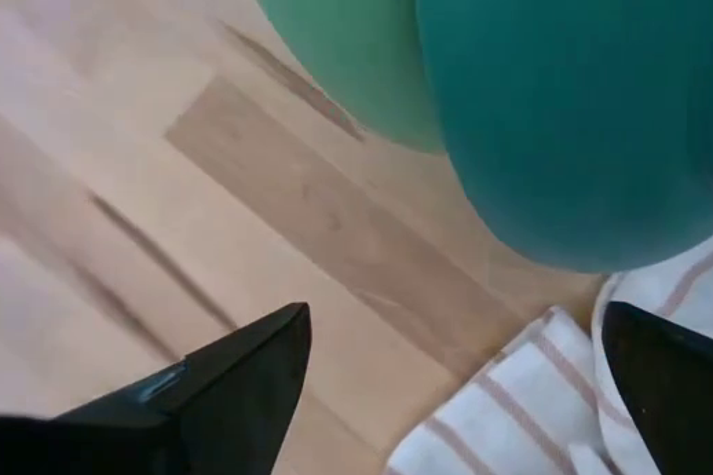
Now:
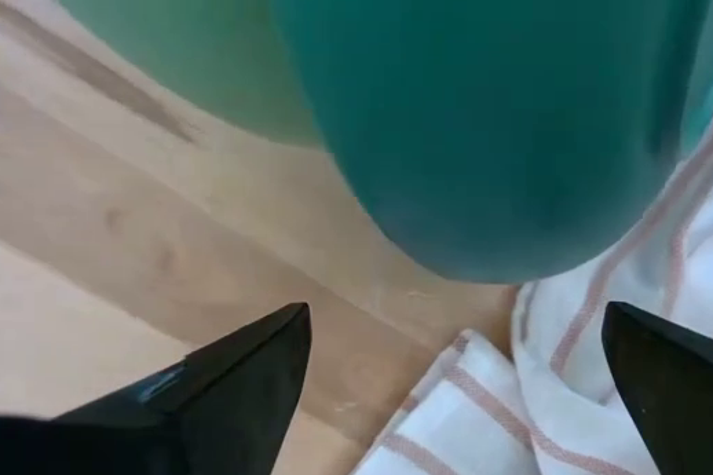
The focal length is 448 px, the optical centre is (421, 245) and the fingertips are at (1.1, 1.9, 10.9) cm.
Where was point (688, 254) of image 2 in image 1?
out of view
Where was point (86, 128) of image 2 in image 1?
[295, 128]
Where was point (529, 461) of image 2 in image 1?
[593, 420]
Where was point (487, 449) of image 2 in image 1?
[560, 403]
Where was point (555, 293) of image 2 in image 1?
[638, 288]
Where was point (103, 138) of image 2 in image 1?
[305, 135]
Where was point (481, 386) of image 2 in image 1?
[559, 352]
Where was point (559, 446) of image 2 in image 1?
[619, 413]
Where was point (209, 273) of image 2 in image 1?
[364, 238]
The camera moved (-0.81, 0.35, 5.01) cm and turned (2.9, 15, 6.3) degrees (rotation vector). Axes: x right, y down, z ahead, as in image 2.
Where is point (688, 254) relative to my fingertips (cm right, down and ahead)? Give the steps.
In image 1: out of view, so can't triangulate
Depth by eye: about 20.6 cm
Right of the camera: about 12.5 cm
Down from the camera: about 0.4 cm
Offset = (right, down, depth) - fingertips = (12.5, 0.4, 20.6) - (1.1, 1.9, 10.9) = (11.4, -1.5, 9.7) cm
Between the fingers? no
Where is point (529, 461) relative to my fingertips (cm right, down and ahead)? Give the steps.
In image 1: (593, 420)
Lens distortion: small
Without the rotation = (593, 420) rotated by (-2.9, -15, -6.3) degrees = (488, 421)
Parallax in x = 488 - 529 = -41 px
Pixels from centre = 488 - 421 = 67 px
Depth = (focal length * move right - pixels from centre * move ahead) / parallax = (448 * (-0.81) - 67 * 5.01) / (-41) = (-362.88 - 335.67) / (-41) = -698.55 / (-41) = 17.0 cm
Right of the camera = (x - centre x) * depth / focal length = (529 - 421) * 17.0 / 448 = 4.1 cm
Down from the camera = (y - centre y) * depth / focal length = (461 - 245) * 17.0 / 448 = 8.2 cm
Offset = (right, down, depth) - fingertips = (4.1, 8.2, 17.0) - (1.1, 1.9, 10.9) = (3.0, 6.3, 6.1) cm
Between the fingers? no
